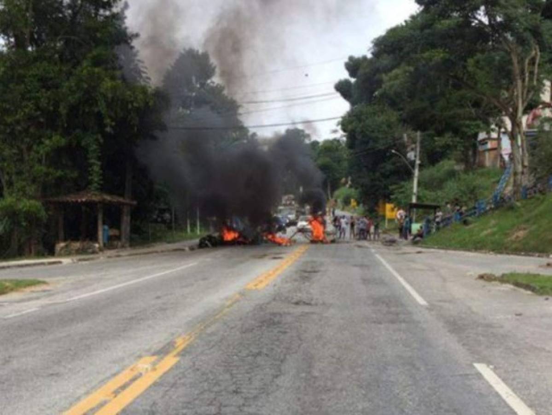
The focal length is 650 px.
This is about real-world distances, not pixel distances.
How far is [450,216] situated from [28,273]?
24.2m

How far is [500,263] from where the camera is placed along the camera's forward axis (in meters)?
20.5

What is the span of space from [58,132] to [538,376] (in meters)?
28.4

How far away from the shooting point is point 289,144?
45562mm

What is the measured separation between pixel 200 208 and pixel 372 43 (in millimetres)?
29487

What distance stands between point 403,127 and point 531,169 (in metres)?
24.5

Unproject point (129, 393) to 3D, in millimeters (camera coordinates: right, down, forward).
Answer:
(-1218, 1536, 5395)

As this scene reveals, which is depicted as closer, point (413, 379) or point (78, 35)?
point (413, 379)

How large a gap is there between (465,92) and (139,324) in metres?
29.7

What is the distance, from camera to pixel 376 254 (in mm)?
26344

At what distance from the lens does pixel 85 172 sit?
1312 inches

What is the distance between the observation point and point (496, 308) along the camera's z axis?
10.5 m

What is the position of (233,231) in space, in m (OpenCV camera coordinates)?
(-2.50, 1.38, 38.00)

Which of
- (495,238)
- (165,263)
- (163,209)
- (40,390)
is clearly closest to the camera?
(40,390)

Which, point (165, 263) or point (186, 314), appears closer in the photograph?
point (186, 314)

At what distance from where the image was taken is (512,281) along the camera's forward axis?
14.0 meters

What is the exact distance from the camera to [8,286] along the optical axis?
1447 centimetres

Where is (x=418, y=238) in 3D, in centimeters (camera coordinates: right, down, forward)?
(822, 179, 3747)

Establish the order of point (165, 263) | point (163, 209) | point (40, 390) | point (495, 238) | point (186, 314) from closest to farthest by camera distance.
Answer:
point (40, 390)
point (186, 314)
point (165, 263)
point (495, 238)
point (163, 209)

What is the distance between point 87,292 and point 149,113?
21.5m

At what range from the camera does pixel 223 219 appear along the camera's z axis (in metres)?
41.0

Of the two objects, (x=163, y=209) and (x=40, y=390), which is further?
(x=163, y=209)

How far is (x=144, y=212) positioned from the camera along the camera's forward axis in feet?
136
